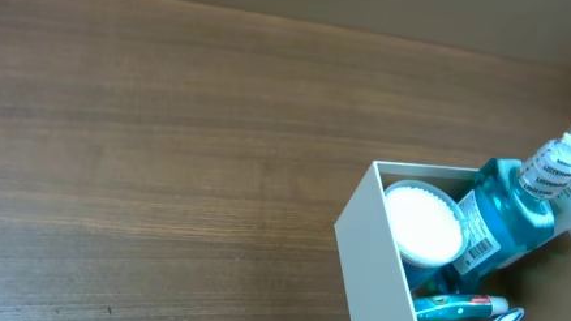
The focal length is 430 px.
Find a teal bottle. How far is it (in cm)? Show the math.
Pixel: (505, 205)
Endpoints: (465, 196), (549, 237)
Span in pixels = √((549 - 465)² + (237 - 196)²) = 93 px
True span ≈ 7.1 cm
Distance from the camera = focal length · true span / span in pixels = 430 · 7.1 / 93 = 32.8 cm
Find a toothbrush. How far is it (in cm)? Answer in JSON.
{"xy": [509, 320], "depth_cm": 38.2}
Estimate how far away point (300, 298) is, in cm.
37.6
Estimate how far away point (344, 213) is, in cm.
40.0
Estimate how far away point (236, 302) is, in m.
0.360
